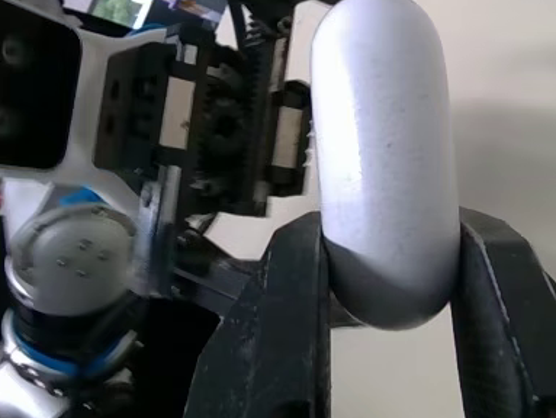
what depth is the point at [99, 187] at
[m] 0.167 m.
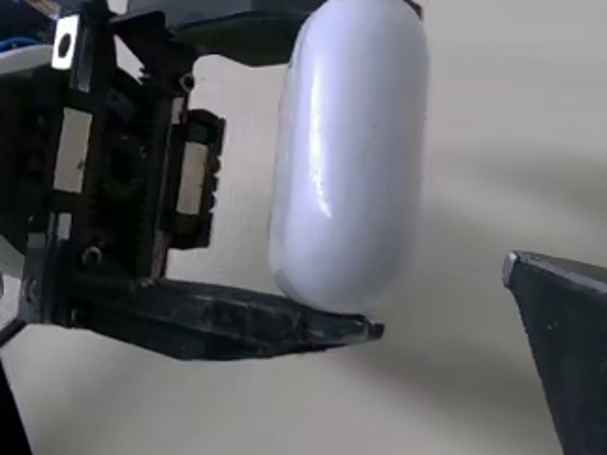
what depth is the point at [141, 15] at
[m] 0.172 m.
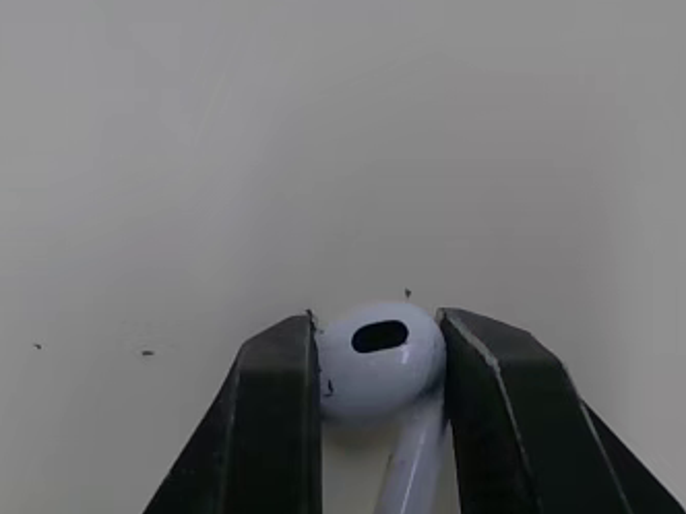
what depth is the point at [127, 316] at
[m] 0.105 m.
